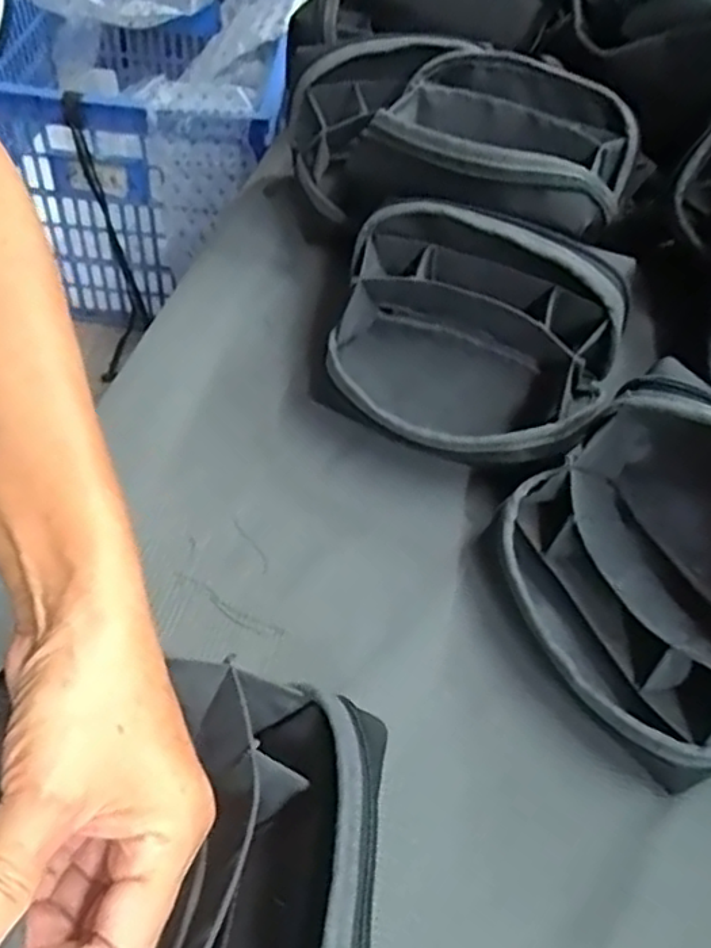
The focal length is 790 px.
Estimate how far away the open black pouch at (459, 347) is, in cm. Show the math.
Edges: (336, 321), (608, 397)
Real size ~ 17.1 cm
Size in pixels = sqrt((608 - 336)**2 + (397 - 321)**2) = 282 px
Distance = focal length * real size / size in pixels = 790 * 17.1 / 282 = 47.9 cm
